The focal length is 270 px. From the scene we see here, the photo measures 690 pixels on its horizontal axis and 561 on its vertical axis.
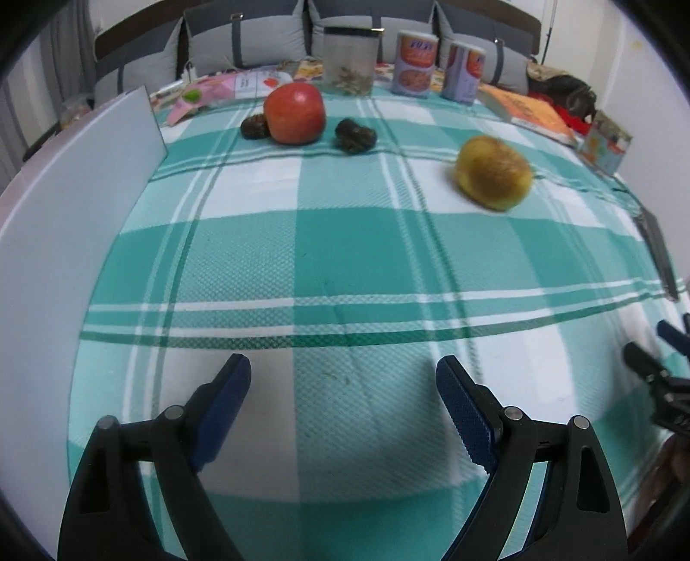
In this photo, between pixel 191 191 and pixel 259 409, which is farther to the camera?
pixel 191 191

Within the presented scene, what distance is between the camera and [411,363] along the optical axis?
0.410 ft

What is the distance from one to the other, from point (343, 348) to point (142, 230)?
0.191 m

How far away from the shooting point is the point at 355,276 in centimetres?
15.2

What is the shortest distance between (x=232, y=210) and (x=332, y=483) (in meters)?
0.185

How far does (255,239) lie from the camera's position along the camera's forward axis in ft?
0.547

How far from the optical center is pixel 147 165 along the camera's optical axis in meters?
0.207

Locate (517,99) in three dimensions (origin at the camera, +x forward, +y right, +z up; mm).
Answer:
(363, 368, 390)

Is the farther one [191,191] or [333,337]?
[191,191]

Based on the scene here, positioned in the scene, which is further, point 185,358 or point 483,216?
point 483,216

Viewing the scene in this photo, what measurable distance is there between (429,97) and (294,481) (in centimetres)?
51.2

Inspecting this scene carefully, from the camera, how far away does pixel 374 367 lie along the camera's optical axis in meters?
0.124

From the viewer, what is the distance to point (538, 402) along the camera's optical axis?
0.110 metres

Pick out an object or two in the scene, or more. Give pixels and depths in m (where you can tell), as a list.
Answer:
- green-and-white checked cloth (346, 259): 0.159 m
- white box wall (63, 206)

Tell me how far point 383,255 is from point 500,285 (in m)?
0.081

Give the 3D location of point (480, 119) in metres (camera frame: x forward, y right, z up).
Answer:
(0.318, 0.218, 0.261)

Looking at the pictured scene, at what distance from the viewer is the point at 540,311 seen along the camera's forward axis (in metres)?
0.141

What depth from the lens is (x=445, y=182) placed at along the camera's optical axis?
208 mm
